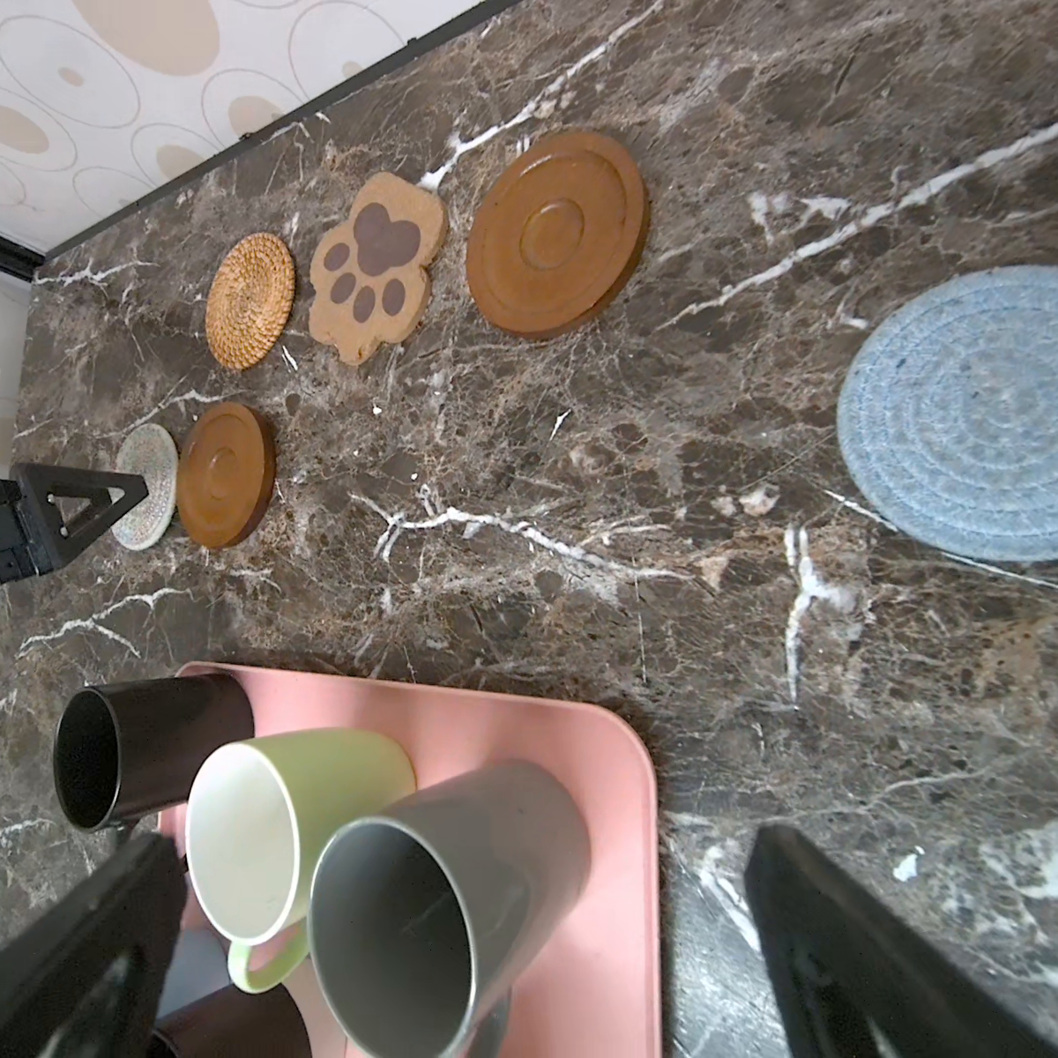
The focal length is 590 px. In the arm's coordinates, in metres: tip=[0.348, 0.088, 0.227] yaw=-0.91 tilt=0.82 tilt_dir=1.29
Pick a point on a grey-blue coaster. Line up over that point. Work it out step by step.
Grey-blue coaster: at (1022, 413)
Where the gripper would land: (707, 712)
Gap right in the image: about 0.122 m
Gap up in the image: about 0.111 m
Image right, in the arm's axes = (cos(yaw), sin(yaw)) = (cos(-0.91), sin(-0.91)) = (0.614, -0.790)
Image up, in the arm's axes = (-sin(yaw), cos(yaw)) = (0.790, 0.614)
Move = gap right * image right + gap up * image up = 0.122 * (0.614, -0.790) + 0.111 * (0.790, 0.614) = (0.163, -0.028) m
New position = tip + move = (0.348, 0.088) + (0.163, -0.028) = (0.511, 0.060) m
Length of the move = sqrt(0.163^2 + (-0.028)^2) = 0.165 m
Already lined up (within 0.02 m)? 0.165 >= 0.02, so no
